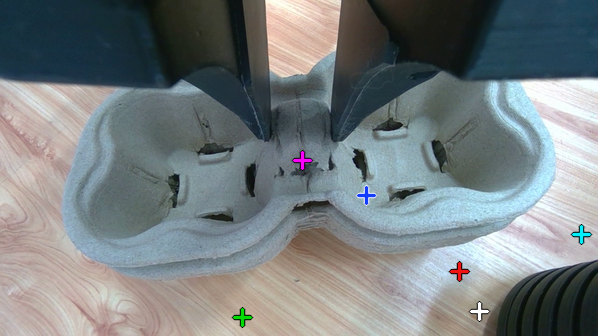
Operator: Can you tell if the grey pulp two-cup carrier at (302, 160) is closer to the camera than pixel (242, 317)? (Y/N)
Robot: Y
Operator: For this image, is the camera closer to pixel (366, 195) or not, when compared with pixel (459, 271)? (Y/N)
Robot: Y
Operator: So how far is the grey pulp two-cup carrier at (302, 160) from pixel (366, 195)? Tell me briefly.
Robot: Approximately 1.8 inches.
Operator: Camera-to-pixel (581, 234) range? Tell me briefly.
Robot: The camera is 7.4 inches from pixel (581, 234).
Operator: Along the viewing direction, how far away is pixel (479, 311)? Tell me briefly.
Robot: About 6.8 inches from the camera.
